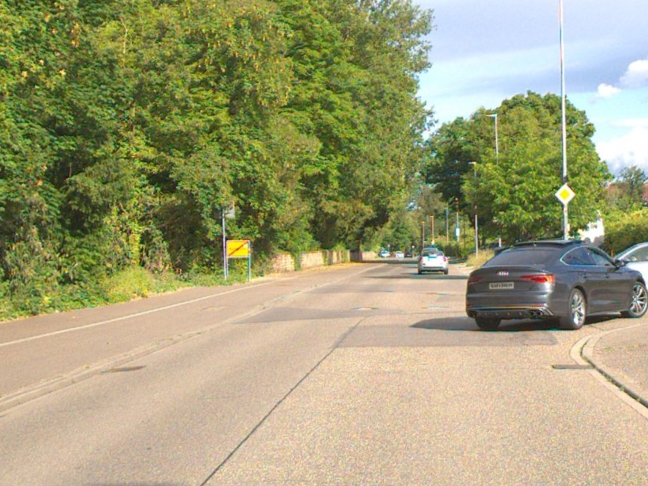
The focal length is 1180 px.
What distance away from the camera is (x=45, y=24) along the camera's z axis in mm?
26002

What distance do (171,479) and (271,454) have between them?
876 mm

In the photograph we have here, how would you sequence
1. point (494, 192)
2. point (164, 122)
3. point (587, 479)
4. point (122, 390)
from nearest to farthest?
point (587, 479), point (122, 390), point (164, 122), point (494, 192)

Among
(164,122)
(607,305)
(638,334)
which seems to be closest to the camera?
(638,334)

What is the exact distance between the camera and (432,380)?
1337cm

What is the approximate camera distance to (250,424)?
1040 cm

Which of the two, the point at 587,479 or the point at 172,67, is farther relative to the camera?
the point at 172,67

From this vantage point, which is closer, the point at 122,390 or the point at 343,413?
the point at 343,413

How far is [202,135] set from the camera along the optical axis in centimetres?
4794

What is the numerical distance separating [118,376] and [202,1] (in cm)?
3993

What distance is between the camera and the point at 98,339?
21.7 metres

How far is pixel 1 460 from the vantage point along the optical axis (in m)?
9.76

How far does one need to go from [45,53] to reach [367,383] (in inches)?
614

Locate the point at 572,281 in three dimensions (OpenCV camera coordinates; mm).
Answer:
(3989, 586, 18782)

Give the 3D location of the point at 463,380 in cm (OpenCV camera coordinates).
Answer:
(158, 149, 1330)

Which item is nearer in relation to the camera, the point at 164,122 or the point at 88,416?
the point at 88,416

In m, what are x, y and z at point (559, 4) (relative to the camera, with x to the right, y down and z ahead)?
(6.61, -6.40, 32.73)

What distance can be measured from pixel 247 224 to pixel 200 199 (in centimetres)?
950

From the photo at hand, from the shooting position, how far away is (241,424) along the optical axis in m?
10.4

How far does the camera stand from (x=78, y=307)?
30.5 meters

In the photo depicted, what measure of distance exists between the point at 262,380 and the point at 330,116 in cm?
5462

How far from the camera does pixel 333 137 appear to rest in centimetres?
6961

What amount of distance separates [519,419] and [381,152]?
69.9 m
